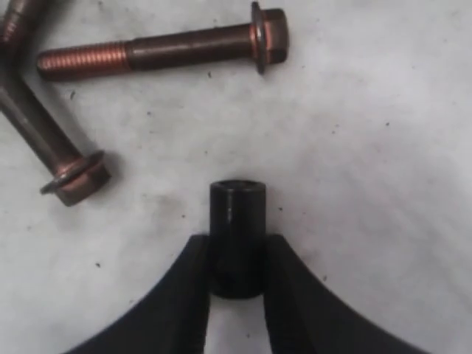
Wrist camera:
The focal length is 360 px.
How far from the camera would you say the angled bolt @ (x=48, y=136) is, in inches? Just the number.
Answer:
4.2
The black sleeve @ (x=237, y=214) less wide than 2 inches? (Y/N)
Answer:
Y.
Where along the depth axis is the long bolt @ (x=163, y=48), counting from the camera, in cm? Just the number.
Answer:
11.1
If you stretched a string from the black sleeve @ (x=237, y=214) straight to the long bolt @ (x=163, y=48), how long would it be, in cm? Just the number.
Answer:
5.5
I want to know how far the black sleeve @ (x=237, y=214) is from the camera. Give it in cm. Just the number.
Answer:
10.8
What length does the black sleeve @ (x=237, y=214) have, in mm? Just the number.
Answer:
36
